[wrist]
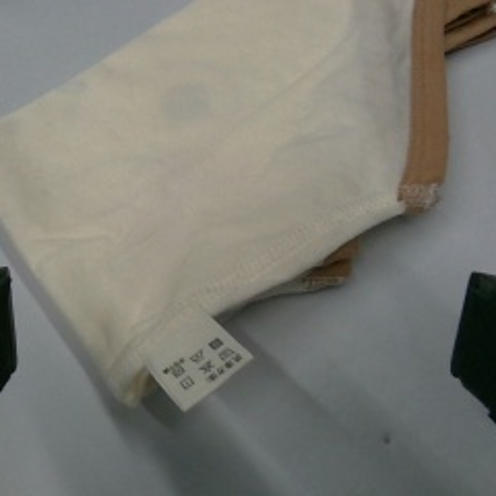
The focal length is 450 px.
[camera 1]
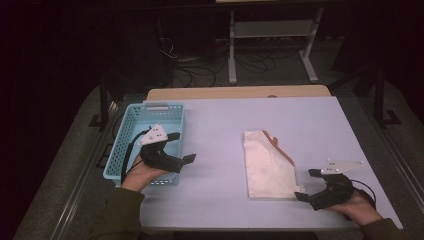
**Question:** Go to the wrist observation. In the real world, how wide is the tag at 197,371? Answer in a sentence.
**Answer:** Side to side, the width of the tag at 197,371 is about 2 centimetres.

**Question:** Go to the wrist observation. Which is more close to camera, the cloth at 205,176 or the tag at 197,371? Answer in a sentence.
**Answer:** Looking at the cloth at 205,176 and the tag at 197,371, the camera sits closer to the tag.

